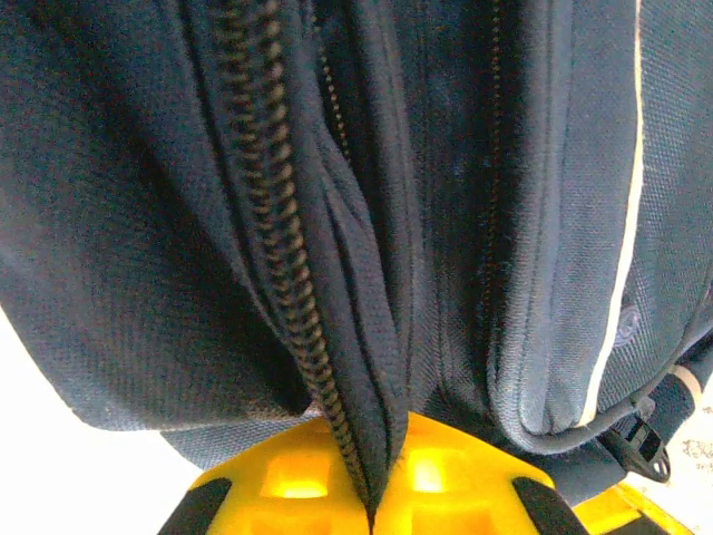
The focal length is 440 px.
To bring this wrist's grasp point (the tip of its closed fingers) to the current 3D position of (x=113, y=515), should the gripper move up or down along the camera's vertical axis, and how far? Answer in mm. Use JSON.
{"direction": "down", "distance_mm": 56}

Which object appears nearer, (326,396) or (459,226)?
(326,396)

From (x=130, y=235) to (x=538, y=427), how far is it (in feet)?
0.356

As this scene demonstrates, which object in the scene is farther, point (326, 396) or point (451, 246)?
point (451, 246)

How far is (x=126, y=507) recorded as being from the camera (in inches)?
6.37

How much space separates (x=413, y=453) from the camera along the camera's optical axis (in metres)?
0.071

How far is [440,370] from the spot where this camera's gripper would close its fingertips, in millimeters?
28

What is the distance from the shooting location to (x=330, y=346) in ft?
0.227

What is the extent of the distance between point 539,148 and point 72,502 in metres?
0.182

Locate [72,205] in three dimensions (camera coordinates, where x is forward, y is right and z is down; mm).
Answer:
(73, -49, -11)

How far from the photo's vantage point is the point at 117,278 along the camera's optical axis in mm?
77

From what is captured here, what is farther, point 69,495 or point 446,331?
point 69,495

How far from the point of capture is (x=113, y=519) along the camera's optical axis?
0.526ft

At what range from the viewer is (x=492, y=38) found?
0.078 meters

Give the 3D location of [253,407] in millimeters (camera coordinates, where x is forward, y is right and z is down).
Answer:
(87, -22, 28)

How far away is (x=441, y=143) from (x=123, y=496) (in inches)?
6.57

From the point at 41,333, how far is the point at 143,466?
0.328 ft

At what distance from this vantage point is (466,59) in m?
0.082

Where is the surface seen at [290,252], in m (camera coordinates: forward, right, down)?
(0.064, -0.011, -0.002)

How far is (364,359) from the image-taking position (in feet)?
0.239

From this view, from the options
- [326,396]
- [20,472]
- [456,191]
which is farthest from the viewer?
[20,472]

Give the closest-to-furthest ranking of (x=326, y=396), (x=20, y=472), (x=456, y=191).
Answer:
(x=326, y=396)
(x=456, y=191)
(x=20, y=472)

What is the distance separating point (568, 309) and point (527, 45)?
63 millimetres

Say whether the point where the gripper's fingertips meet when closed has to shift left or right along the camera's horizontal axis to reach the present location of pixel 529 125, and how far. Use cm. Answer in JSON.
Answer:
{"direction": "right", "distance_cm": 3.0}

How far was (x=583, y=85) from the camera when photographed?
0.087 m

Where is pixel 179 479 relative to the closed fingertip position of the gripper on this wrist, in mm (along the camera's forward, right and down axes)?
(78, -73, 49)
